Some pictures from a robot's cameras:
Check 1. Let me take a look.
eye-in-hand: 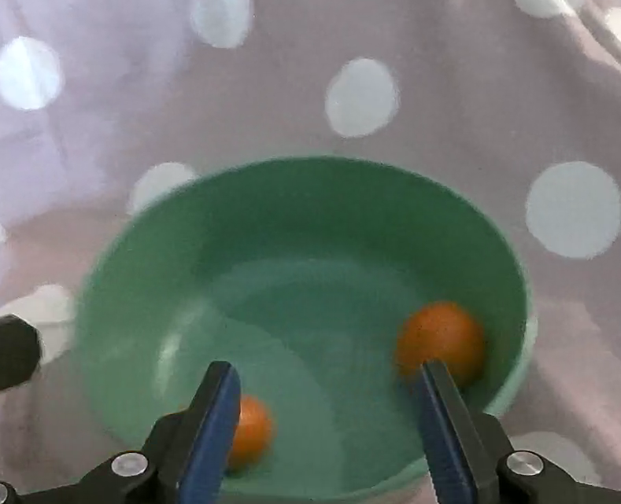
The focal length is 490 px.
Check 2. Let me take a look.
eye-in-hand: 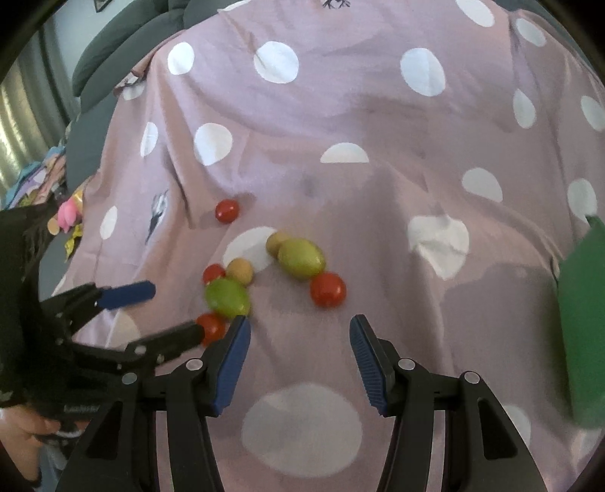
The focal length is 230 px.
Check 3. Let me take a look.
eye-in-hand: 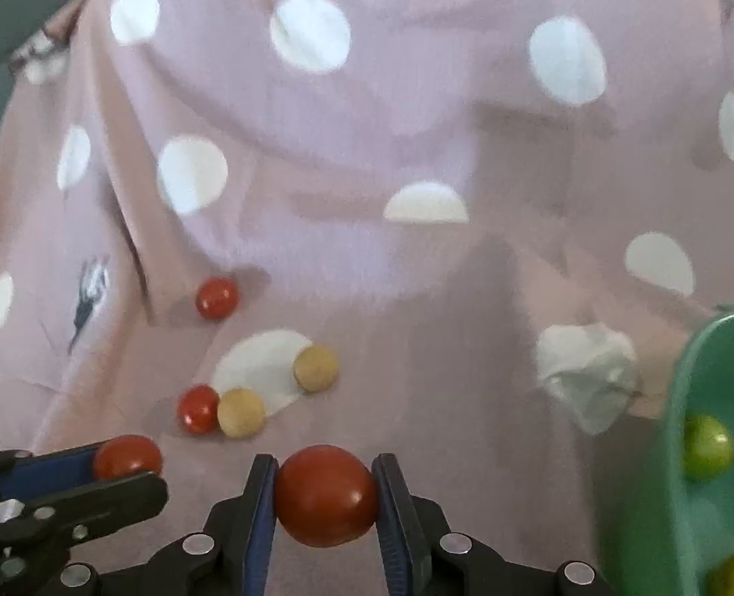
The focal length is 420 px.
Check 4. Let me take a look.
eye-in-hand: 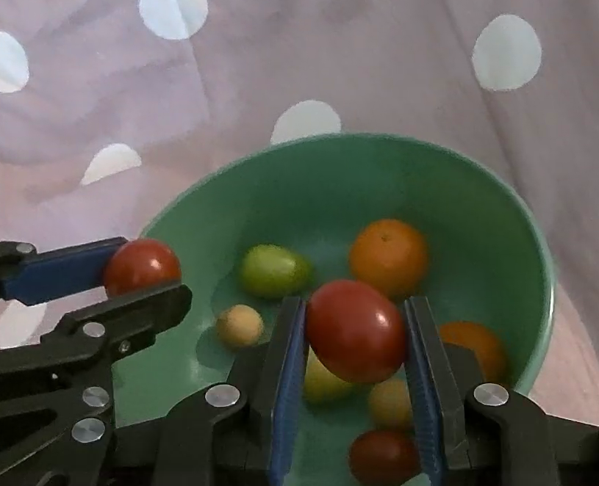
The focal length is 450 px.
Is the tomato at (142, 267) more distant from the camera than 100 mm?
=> Yes
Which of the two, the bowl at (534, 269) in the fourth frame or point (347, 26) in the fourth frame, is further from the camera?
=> Point (347, 26) in the fourth frame, by depth.
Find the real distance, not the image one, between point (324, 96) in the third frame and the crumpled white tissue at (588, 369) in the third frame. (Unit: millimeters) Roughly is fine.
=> 268 mm
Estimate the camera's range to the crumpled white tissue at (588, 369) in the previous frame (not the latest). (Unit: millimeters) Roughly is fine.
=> It's about 180 mm away.
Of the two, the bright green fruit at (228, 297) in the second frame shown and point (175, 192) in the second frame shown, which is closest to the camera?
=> Closer: the bright green fruit at (228, 297) in the second frame shown
